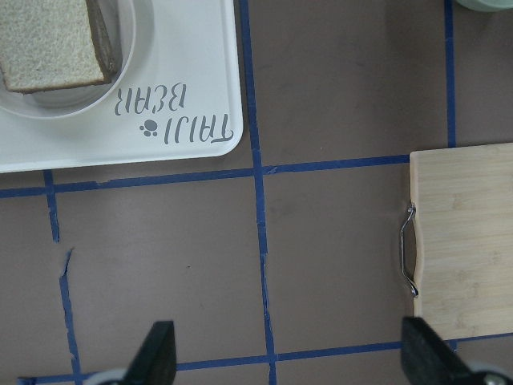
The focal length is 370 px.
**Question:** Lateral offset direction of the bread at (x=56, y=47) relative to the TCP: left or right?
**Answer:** Left, that's it.

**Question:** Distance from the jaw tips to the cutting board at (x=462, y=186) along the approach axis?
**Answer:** Around 29.0cm to go.

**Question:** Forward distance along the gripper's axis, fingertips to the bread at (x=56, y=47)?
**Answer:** About 24.2cm.

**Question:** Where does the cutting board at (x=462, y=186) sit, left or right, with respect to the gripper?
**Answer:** I'd say right.

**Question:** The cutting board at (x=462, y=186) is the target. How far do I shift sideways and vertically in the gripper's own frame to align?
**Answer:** It's 23.0cm to the right and 3.3cm up in the gripper's frame.

